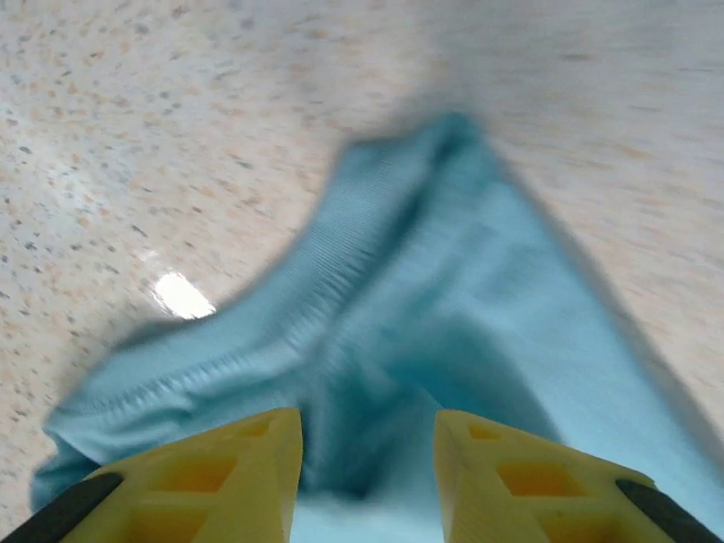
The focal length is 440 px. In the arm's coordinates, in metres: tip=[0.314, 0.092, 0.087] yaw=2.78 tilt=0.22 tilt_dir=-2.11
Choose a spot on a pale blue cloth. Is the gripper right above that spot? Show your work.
Pale blue cloth: at (428, 294)
Spot straight below the gripper: (362, 323)
Offset right in the picture ≈ 0.023 m
Offset up in the picture ≈ 0.010 m
Picture right, in the arm's axes = (cos(yaw), sin(yaw)) = (cos(2.78), sin(2.78)) = (-0.935, 0.354)
Picture up, in the arm's axes = (-sin(yaw), cos(yaw)) = (-0.354, -0.935)
Move = offset right × picture right + offset up × picture up = 0.023 × (-0.935, 0.354) + 0.010 × (-0.354, -0.935) = (-0.025, -0.001) m
Goal = tip + move = (0.314, 0.092) + (-0.025, -0.001) = (0.289, 0.091) m
Length of the move = √((-0.025)² + (-0.001)²) = 0.025 m
Lined up (within 0.02 m)? 0.025 ≥ 0.02, so no
